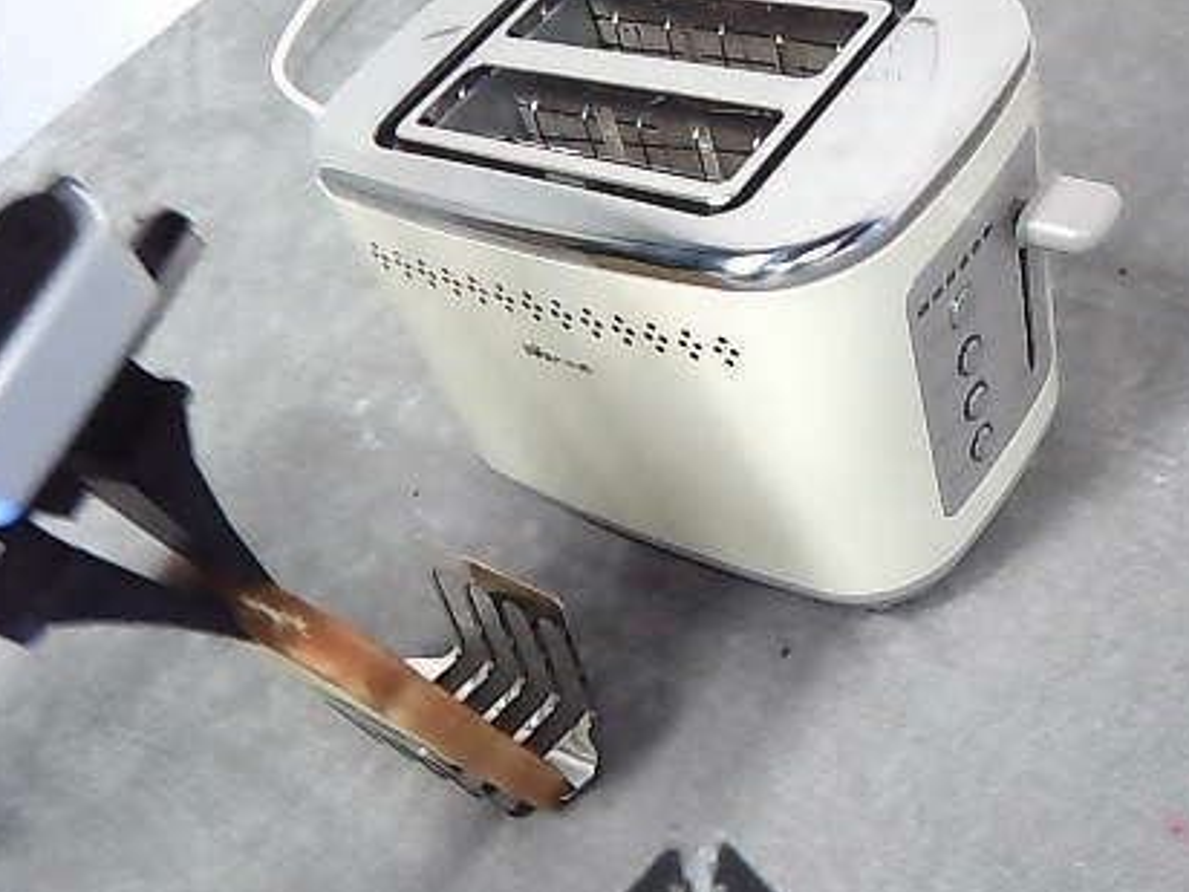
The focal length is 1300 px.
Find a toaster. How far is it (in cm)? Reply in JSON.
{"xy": [711, 217], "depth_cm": 37.8}
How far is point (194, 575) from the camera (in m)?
0.351
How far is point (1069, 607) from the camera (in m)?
0.482
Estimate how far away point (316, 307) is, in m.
0.719
